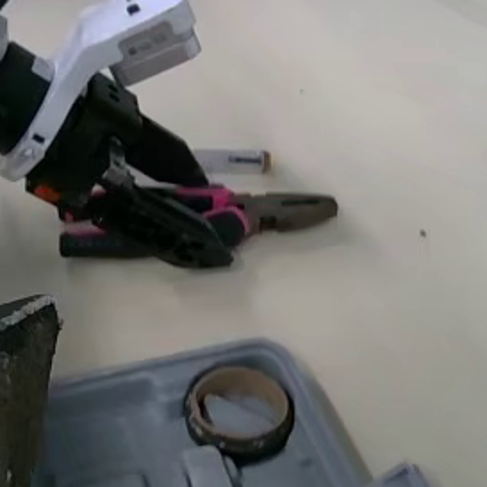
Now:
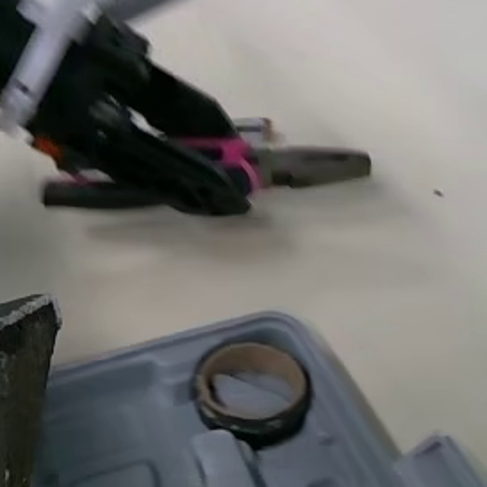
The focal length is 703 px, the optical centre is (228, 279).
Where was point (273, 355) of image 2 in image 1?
[261, 380]
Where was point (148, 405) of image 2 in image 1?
[143, 420]
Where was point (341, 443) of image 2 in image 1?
[318, 465]
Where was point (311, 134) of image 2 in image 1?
[307, 168]
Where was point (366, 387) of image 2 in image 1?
[344, 414]
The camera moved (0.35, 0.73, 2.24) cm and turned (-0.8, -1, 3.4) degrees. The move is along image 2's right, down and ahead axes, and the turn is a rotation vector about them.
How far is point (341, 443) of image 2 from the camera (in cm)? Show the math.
In image 1: (318, 465)
Lens distortion: small
Without the rotation = (318, 465) rotated by (0.8, 1, -3.4) degrees = (341, 449)
Shift in y = 449 - 443 = 6 px, too small to triangulate
Depth ≈ 24.8 cm
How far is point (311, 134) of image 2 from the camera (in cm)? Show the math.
In image 1: (307, 168)
Lens distortion: small
Without the rotation = (307, 168) rotated by (0.8, 1, -3.4) degrees = (313, 153)
Shift in y = 153 - 134 = 19 px
Pixels from centre = 153 - 279 = -126 px
Depth = (focal length × move down - pixels from centre × move ahead) / shift = (703 × 0.73 - (-126) × 2.24) / 19 = (513.19 - (-282.24)) / 19 = 795.43 / 19 = 41.9 cm
